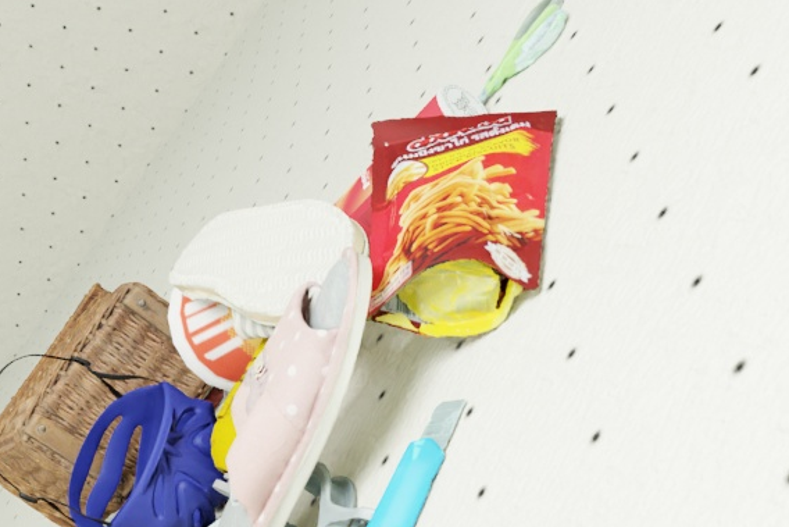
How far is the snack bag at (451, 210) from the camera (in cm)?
87.9
